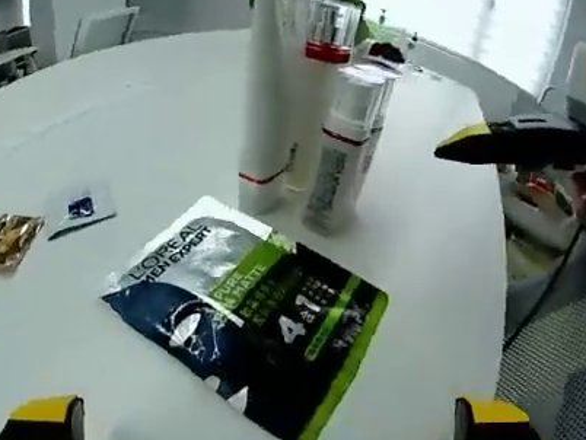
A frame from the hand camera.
range to the surface at column 120, row 405 (m) = 0.12
the red collar at pixel column 327, row 54 depth (from camera) (m) = 0.20
the small crumpled gold foil packet at pixel column 8, row 241 camera range (m) = 0.17
closest to lens, the tall white tube at pixel column 268, row 91 or the surface at column 137, row 131 = tall white tube at pixel column 268, row 91
camera range to the surface at column 67, row 88 (m) = 0.47
depth to the surface at column 82, row 32 (m) = 0.74
Distance (the red collar at pixel column 327, row 54, the surface at column 429, row 118) (m) = 0.49
